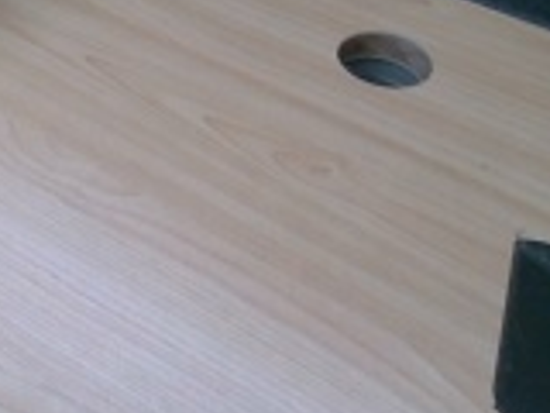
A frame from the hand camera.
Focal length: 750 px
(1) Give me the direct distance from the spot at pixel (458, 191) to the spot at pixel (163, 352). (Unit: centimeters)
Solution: 15.9 centimeters.
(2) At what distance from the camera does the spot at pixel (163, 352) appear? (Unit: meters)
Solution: 0.270 meters.
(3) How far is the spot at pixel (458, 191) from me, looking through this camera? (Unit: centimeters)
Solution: 35.3 centimeters.
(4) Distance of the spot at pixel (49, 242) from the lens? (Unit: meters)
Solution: 0.296 meters.
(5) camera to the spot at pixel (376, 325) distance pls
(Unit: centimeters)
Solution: 29.4 centimeters.
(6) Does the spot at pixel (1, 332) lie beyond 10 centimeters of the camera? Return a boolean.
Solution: True
